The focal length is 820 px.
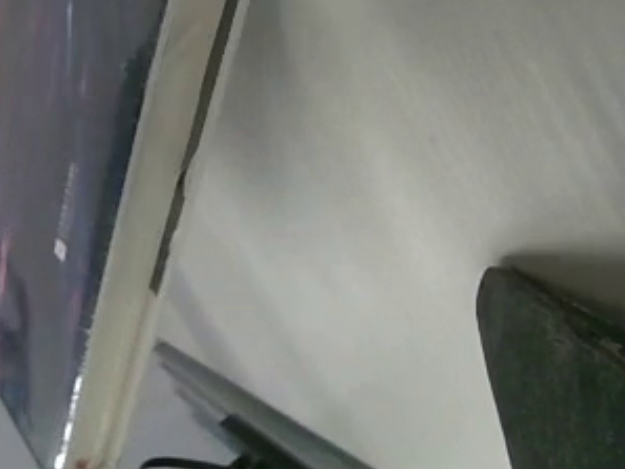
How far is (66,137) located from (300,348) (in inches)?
6.09

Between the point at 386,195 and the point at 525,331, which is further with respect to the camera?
the point at 386,195

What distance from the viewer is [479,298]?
0.16 meters

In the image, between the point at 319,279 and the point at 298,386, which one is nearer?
the point at 319,279

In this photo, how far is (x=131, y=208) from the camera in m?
0.17

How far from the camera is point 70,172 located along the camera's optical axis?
0.599ft

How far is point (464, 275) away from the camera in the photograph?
6.66 inches

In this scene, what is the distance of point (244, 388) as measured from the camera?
0.47 metres

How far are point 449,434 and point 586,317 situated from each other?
120 mm

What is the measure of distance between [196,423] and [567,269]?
2.183 ft

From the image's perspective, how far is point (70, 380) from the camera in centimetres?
19.9

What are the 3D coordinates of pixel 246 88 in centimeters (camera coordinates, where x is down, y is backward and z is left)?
(-3.7, -20.8, 1.7)

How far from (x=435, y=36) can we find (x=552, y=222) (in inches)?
1.38

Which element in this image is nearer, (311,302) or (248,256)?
(311,302)

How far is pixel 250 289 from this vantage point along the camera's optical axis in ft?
1.06

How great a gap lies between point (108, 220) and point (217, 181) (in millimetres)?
107

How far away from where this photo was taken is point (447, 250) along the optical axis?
6.66 inches

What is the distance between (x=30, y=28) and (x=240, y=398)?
1.119 feet

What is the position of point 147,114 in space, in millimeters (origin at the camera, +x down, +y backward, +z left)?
(-23, -156, 32)

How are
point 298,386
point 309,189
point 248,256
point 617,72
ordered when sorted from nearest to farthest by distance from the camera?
point 617,72 < point 309,189 < point 248,256 < point 298,386

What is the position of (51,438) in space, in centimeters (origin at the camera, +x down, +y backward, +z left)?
(5.2, -21.1, 6.7)

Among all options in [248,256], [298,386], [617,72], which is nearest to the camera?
[617,72]

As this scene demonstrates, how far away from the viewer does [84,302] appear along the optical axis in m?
0.19
